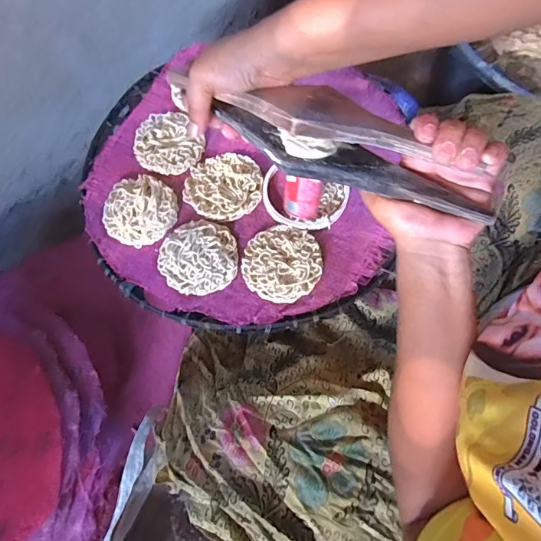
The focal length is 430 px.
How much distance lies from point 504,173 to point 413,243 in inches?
8.09

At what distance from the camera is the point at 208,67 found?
0.33 m

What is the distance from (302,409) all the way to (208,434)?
8.8cm

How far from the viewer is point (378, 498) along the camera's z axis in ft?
1.16

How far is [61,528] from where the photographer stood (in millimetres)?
479

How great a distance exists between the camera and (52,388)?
0.53 meters

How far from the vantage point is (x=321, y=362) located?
40.2cm

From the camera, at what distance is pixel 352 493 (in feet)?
1.15

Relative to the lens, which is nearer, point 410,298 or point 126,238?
point 410,298

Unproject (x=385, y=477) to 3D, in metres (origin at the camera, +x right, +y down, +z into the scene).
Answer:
(0.098, 0.175, 0.361)

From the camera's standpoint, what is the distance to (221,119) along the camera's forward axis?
1.271 ft

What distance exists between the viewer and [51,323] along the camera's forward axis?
0.55 m

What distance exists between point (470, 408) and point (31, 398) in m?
0.49

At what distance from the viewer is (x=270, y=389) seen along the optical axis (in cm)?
39.2

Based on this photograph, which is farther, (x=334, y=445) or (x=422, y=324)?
(x=334, y=445)

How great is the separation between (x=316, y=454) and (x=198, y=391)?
132 mm

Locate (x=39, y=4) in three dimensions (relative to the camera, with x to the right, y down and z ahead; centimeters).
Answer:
(-26.5, -30.4, 48.7)

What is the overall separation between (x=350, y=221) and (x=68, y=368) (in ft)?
1.30

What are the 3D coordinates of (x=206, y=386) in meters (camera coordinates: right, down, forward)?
(-0.064, 0.115, 0.422)

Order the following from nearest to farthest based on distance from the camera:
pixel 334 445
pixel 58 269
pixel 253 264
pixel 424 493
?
pixel 424 493, pixel 334 445, pixel 253 264, pixel 58 269

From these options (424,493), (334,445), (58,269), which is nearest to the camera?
(424,493)

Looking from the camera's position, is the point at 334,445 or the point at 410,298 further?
the point at 334,445

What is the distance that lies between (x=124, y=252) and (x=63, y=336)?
0.20 meters
